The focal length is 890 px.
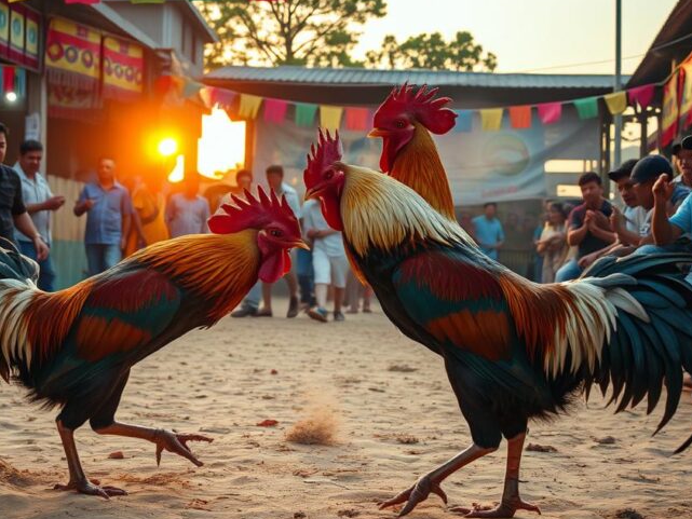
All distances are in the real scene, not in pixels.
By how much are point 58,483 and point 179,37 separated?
21.0 m

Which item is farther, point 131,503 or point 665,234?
point 665,234

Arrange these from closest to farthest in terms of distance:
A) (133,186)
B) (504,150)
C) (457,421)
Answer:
(457,421)
(133,186)
(504,150)

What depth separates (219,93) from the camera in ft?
58.6

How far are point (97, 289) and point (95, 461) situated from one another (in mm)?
1140

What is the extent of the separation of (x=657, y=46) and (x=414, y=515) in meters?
15.1

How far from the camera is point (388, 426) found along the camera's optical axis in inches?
206

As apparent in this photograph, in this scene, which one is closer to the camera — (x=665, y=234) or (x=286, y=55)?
(x=665, y=234)

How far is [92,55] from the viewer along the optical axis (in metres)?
14.8

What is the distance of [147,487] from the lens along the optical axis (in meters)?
3.73

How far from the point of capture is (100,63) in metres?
15.1

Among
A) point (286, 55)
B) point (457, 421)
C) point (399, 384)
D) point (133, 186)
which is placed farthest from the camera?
point (286, 55)

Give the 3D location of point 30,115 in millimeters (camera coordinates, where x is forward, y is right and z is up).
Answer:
(13583, -4886, 2227)

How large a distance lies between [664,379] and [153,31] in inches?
788

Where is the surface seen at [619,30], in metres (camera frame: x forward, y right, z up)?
(23.10, 6.91, 5.81)

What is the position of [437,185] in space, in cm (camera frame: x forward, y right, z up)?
(394, 40, 33)

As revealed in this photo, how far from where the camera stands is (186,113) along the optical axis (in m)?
20.4

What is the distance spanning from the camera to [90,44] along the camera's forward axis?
14.7 metres

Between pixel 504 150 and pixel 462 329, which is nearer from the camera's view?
pixel 462 329

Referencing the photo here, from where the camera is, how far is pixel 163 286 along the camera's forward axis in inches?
137

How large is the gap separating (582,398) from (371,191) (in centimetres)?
329

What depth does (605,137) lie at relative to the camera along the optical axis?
21.1m

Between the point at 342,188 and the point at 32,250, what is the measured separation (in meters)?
5.34
